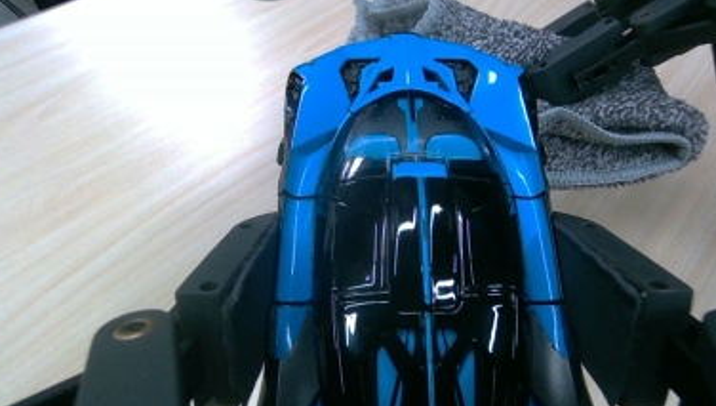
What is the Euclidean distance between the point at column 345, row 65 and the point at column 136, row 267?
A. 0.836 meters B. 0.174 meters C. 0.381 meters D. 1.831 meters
B
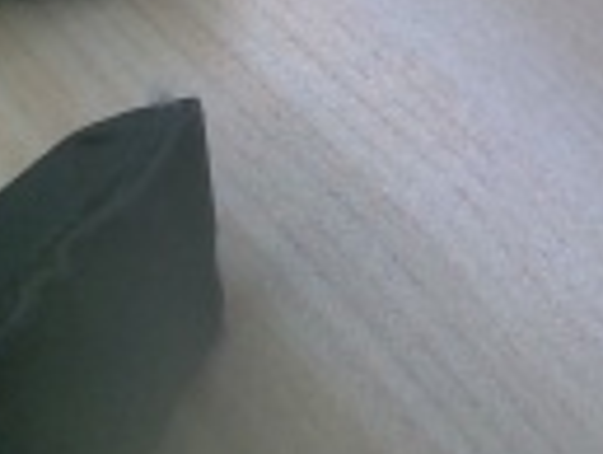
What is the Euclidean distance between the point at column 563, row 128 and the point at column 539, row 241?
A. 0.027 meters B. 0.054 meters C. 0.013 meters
C
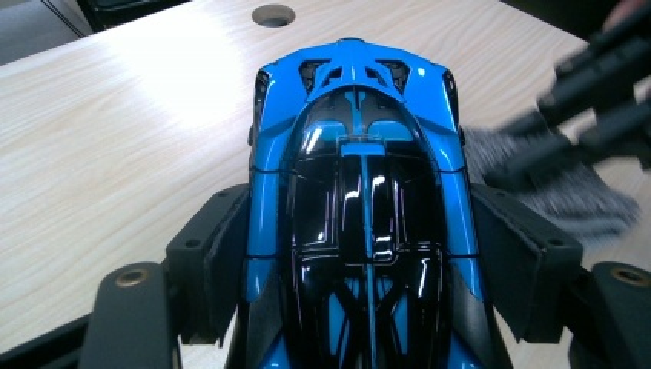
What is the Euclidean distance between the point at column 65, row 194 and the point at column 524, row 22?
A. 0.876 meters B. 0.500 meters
B
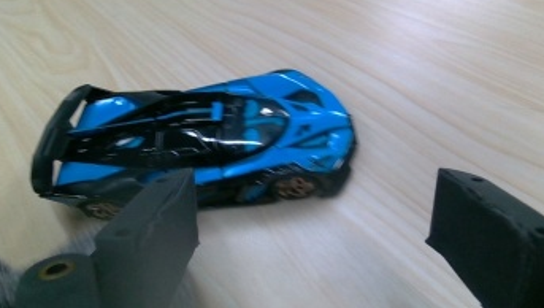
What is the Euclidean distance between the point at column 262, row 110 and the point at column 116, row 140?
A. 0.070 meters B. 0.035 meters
A
